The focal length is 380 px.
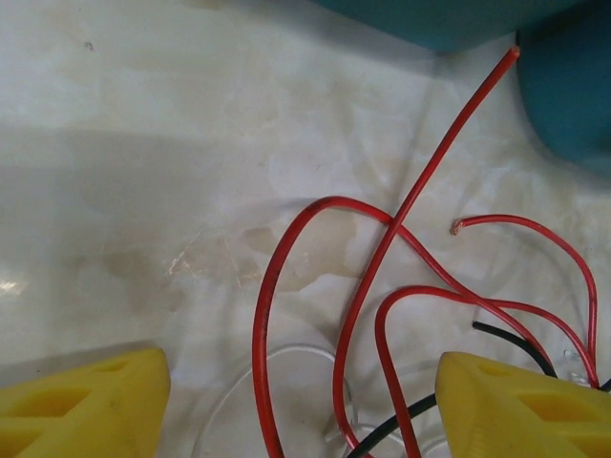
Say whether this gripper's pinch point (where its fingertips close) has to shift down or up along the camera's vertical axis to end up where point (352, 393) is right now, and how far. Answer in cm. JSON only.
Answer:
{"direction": "down", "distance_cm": 1.9}

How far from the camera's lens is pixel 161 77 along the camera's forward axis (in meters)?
0.099

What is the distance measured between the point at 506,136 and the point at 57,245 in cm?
17.8

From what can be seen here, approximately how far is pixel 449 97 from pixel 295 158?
0.079m

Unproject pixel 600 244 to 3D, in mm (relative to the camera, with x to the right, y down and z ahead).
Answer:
(167, 7, 206)

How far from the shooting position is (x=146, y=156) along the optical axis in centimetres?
9.7

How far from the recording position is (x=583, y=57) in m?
0.141

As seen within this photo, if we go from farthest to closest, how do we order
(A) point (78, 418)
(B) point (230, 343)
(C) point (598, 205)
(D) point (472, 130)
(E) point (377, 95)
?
(C) point (598, 205)
(D) point (472, 130)
(E) point (377, 95)
(B) point (230, 343)
(A) point (78, 418)

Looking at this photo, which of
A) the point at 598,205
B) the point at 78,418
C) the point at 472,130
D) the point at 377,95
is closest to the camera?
the point at 78,418

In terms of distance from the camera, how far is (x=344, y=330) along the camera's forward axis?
0.397 feet

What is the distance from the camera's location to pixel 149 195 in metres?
0.096

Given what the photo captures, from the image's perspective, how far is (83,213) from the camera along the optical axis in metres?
0.089

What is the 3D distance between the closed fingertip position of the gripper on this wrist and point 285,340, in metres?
0.020

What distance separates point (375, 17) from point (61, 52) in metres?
0.089

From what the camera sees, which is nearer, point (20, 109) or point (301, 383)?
point (20, 109)

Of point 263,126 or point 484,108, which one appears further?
point 484,108

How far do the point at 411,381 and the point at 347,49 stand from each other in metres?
0.120

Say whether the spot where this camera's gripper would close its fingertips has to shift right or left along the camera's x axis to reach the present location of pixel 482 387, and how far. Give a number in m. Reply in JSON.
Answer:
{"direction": "right", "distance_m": 0.035}

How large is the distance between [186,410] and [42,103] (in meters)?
0.083

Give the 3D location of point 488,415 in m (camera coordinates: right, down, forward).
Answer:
(0.036, 0.035, 0.071)

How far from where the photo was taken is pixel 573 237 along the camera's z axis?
0.193 meters

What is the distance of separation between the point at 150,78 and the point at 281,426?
0.104m

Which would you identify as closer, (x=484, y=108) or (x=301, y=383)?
(x=301, y=383)

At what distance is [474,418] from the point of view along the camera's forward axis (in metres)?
0.076

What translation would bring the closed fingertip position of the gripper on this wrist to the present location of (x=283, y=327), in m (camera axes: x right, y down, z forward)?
(-0.006, -0.006, 0.019)

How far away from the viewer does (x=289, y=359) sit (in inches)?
4.45

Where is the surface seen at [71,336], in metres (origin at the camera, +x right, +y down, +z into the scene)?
(-0.053, 0.024, 0.087)
